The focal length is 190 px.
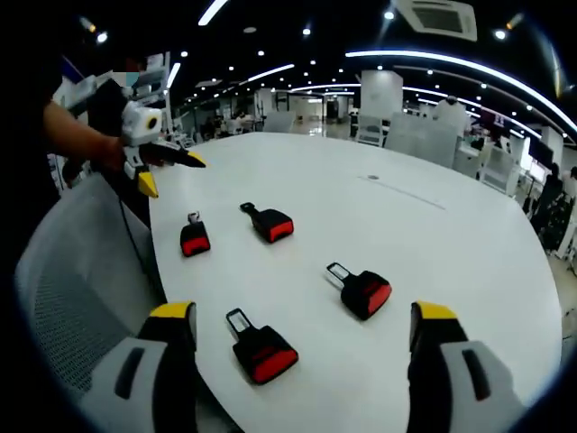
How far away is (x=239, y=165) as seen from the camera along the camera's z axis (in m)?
0.73

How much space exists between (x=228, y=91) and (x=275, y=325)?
7.36 m

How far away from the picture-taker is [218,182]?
0.58m

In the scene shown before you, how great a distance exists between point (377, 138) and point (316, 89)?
4.54 m

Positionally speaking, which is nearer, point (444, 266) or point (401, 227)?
point (444, 266)

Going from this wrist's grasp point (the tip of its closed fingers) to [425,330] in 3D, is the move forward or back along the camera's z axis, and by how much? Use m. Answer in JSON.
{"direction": "back", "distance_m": 0.062}

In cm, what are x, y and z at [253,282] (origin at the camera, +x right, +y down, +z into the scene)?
(-5.4, 8.2, 24.0)

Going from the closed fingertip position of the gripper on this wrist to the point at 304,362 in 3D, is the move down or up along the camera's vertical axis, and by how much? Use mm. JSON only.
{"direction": "down", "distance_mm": 77}

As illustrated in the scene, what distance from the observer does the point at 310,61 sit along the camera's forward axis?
13.739 ft

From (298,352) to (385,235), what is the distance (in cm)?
24.8

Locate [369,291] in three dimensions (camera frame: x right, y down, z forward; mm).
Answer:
(82, 78, 188)

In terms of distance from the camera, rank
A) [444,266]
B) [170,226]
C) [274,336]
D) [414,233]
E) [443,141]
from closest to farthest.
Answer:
[274,336]
[444,266]
[414,233]
[170,226]
[443,141]

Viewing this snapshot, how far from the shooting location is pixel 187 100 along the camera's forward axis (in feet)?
16.19

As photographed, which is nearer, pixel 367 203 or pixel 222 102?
pixel 367 203

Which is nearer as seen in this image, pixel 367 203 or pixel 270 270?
pixel 270 270

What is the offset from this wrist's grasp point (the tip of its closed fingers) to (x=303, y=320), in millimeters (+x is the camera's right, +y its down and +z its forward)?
(6, 49, 66)

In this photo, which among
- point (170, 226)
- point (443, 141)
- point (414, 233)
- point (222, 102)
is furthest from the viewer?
point (222, 102)

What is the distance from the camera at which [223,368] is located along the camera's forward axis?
0.14 m

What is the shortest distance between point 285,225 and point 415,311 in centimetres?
24.5

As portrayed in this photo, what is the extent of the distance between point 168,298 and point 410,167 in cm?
93.4

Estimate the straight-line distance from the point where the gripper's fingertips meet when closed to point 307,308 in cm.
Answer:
9.0

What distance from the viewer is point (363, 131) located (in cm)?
273.6

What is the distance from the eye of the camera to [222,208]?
421mm

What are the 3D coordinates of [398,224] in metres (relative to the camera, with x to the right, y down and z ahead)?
(0.211, 0.006, 0.344)

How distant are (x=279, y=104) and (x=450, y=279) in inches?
276.82

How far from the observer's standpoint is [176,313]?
0.278 ft

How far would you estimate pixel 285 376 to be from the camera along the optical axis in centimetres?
13.6
